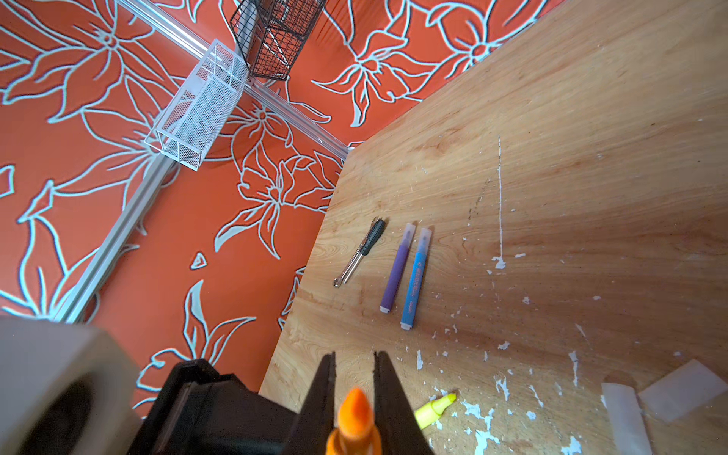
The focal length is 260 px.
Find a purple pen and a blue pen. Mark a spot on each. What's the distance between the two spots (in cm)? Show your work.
Purple pen: pixel (395, 277), depth ≈ 38.9 cm
Blue pen: pixel (421, 258), depth ≈ 36.0 cm
Gap in the image plane ≈ 4.4 cm
Depth gap = 38.9 - 36.0 = 2.9 cm
Total distance = sqrt(gap in the image plane^2 + depth gap^2) = sqrt(4.4^2 + 2.9^2) = 5.3 cm
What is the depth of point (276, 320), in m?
0.728
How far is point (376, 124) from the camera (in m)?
0.745
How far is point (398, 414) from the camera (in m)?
0.065
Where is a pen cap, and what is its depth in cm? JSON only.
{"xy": [425, 232], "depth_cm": 37.6}
